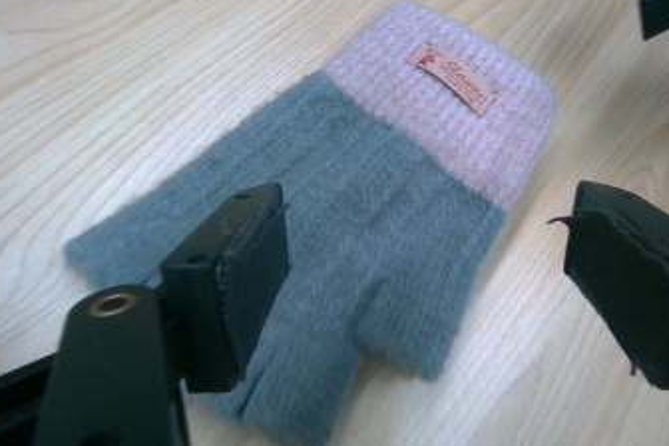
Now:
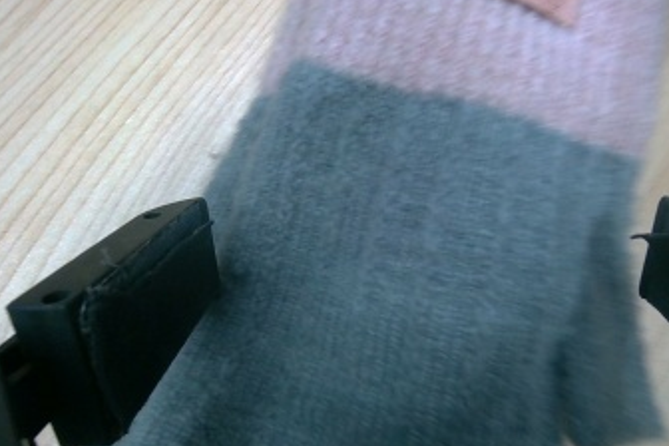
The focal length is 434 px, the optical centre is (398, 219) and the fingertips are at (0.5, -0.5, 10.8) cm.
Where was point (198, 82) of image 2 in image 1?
[251, 81]
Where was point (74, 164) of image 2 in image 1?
[156, 118]
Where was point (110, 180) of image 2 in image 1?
[182, 131]
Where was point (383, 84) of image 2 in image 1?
[357, 103]
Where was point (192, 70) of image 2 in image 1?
[248, 73]
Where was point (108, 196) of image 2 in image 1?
[179, 142]
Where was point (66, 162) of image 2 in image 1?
[151, 116]
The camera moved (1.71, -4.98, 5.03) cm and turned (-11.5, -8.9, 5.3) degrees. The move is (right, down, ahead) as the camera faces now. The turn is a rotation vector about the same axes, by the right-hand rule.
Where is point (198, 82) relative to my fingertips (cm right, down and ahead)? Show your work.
In image 1: (251, 81)
Lens distortion: small
Without the rotation = (251, 81) rotated by (11.5, 8.9, -5.3) degrees = (297, -2)
Parallax in x = 297 - 198 = 99 px
Pixels from centre = 297 - 398 = -101 px
Depth = (focal length * move right - pixels from centre * move ahead) / parallax = (434 * 1.71 - (-101) * 5.03) / 99 = (742.14 - (-508.03)) / 99 = 1250.17 / 99 = 12.6 cm
Right of the camera = (x - centre x) * depth / focal length = (198 - 398) * 12.6 / 434 = -5.8 cm
Down from the camera = (y - centre y) * depth / focal length = (82 - 219) * 12.6 / 434 = -4.0 cm
From the fingertips = (right, down, depth) - fingertips = (-5.8, -4.0, 12.6) - (0.5, -0.5, 10.8) = (-6.3, -3.5, 1.8) cm
Would closing now pinch that exact spot? no
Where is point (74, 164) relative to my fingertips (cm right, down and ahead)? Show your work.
In image 1: (156, 118)
Lens distortion: small
Without the rotation = (156, 118) rotated by (11.5, 8.9, -5.3) degrees = (214, 52)
Parallax in x = 214 - 74 = 140 px
Pixels from centre = 214 - 398 = -184 px
Depth = (focal length * move right - pixels from centre * move ahead) / parallax = (434 * 1.71 - (-184) * 5.03) / 140 = (742.14 - (-925.52)) / 140 = 1667.66 / 140 = 11.9 cm
Right of the camera = (x - centre x) * depth / focal length = (74 - 398) * 11.9 / 434 = -8.9 cm
Down from the camera = (y - centre y) * depth / focal length = (164 - 219) * 11.9 / 434 = -1.5 cm
From the fingertips = (right, down, depth) - fingertips = (-8.9, -1.5, 11.9) - (0.5, -0.5, 10.8) = (-9.4, -1.0, 1.1) cm
Would closing now pinch that exact spot? no
